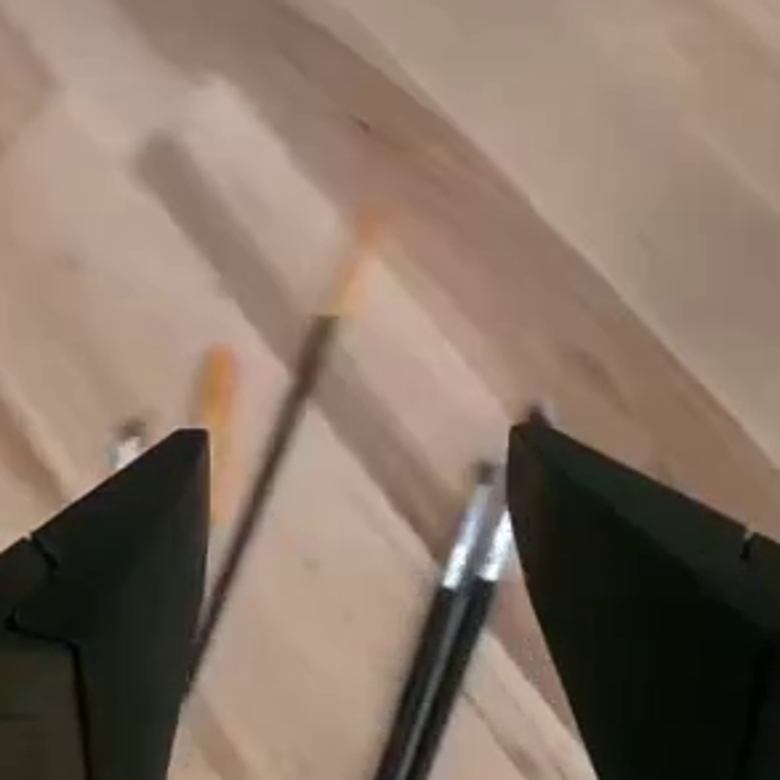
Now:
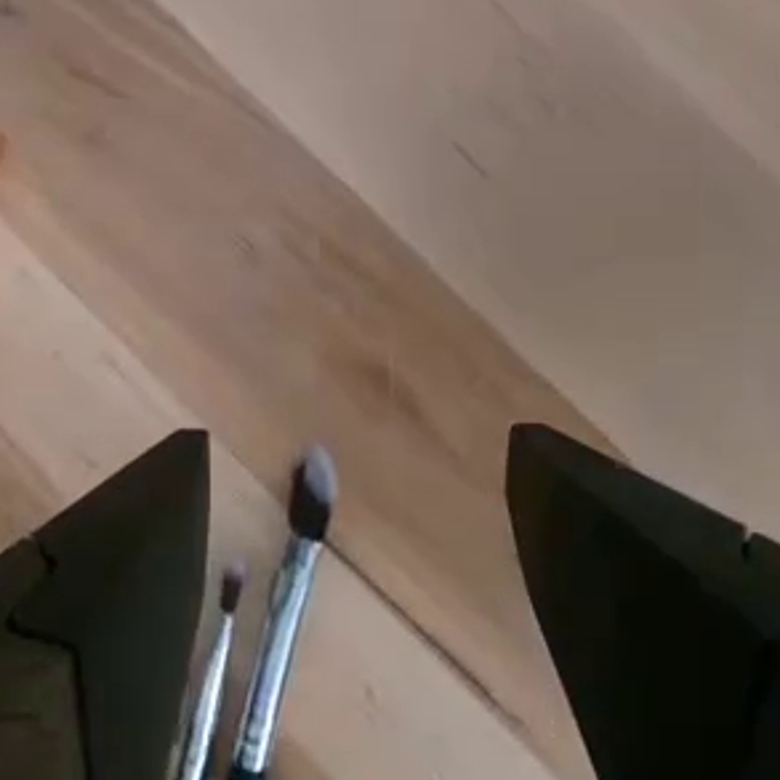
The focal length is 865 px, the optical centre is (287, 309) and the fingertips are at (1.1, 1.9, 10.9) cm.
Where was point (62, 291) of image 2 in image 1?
[407, 298]
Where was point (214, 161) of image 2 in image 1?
[502, 231]
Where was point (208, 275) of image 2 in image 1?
[494, 295]
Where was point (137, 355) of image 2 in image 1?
[446, 337]
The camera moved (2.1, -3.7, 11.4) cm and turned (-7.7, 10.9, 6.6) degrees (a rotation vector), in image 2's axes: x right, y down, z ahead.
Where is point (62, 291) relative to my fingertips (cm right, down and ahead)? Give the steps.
Match in image 1: (407, 298)
Lens distortion: small
Corrected for the turn = (407, 298) rotated by (7.7, -10.9, -6.6) degrees = (233, 177)
Parallax in x = 233 − 62 = 171 px
Pixels from centre = 233 − 287 = -54 px
Depth = (focal length × move right − pixels from centre × move ahead) ÷ parallax = (865 × 2.1 − (-54) × 11.4) ÷ 171 = (1816.5 − (-615.6)) ÷ 171 = 2432.1 ÷ 171 = 14.2 cm
Right of the camera = (x − centre x) × depth ÷ focal length = (62 − 287) × 14.2 ÷ 865 = -3.7 cm
Down from the camera = (y − centre y) × depth ÷ focal length = (291 − 309) × 14.2 ÷ 865 = -0.3 cm
Offset = (right, down, depth) − fingertips = (-3.7, -0.3, 14.2) − (1.1, 1.9, 10.9) = (-4.8, -2.2, 3.3) cm
Between the fingers? no
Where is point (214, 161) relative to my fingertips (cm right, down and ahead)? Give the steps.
Match in image 1: (502, 231)
Lens distortion: small
Corrected for the turn = (502, 231) rotated by (7.7, -10.9, -6.6) degrees = (319, 100)
Parallax in x = 319 − 214 = 105 px
Pixels from centre = 319 − 287 = 32 px
Depth = (focal length × move right − pixels from centre × move ahead) ÷ parallax = (865 × 2.1 − 32 × 11.4) ÷ 105 = (1816.5 − 364.8) ÷ 105 = 1451.7 ÷ 105 = 13.8 cm
Right of the camera = (x − centre x) × depth ÷ focal length = (214 − 287) × 13.8 ÷ 865 = -1.2 cm
Down from the camera = (y − centre y) × depth ÷ focal length = (161 − 309) × 13.8 ÷ 865 = -2.4 cm
Offset = (right, down, depth) − fingertips = (-1.2, -2.4, 13.8) − (1.1, 1.9, 10.9) = (-2.3, -4.3, 2.9) cm
Between the fingers? no
